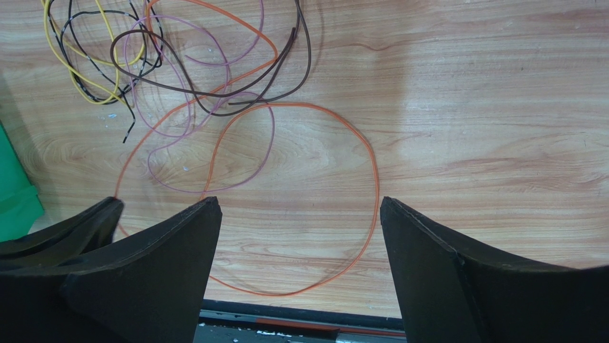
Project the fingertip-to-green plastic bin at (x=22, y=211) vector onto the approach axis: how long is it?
Still 83 millimetres.
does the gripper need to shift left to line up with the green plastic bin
Yep
